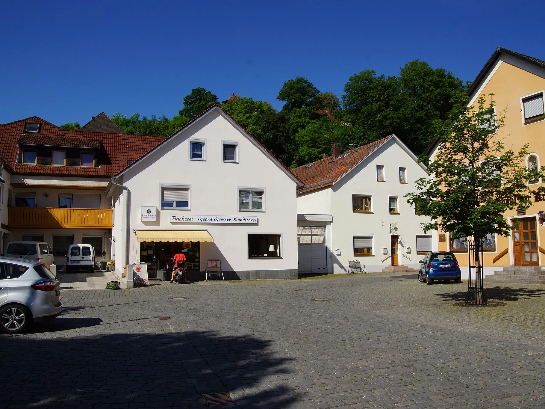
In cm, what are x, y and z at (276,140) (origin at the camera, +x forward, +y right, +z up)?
(5475, 49, 712)

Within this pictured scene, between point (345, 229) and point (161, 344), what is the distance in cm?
2566

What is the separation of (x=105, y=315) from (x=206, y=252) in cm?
1371

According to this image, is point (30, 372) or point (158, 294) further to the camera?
point (158, 294)

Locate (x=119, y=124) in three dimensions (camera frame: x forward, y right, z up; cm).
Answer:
(6647, -2061, 1079)

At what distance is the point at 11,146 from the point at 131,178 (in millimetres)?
15459

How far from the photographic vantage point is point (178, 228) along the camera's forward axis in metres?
26.5

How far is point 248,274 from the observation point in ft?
91.0

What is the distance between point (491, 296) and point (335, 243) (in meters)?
16.8

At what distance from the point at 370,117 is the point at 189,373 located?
1895 inches

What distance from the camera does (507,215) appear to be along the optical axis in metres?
23.5

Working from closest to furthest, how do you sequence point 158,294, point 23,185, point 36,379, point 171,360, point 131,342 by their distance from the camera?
point 36,379 → point 171,360 → point 131,342 → point 158,294 → point 23,185

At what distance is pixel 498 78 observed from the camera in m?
24.1

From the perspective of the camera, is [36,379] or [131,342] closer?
[36,379]

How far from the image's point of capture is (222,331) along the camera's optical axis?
10586mm

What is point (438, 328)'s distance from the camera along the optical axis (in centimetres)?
1092

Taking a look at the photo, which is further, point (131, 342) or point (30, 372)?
point (131, 342)

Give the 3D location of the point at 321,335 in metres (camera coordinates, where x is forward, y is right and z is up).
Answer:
(10.10, 1.01, -2.70)

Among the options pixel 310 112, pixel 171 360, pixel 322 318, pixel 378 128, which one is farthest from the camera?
pixel 310 112

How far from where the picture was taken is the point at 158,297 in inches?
715

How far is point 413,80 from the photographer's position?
5557cm

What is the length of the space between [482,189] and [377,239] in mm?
20427

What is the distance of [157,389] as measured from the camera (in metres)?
6.33
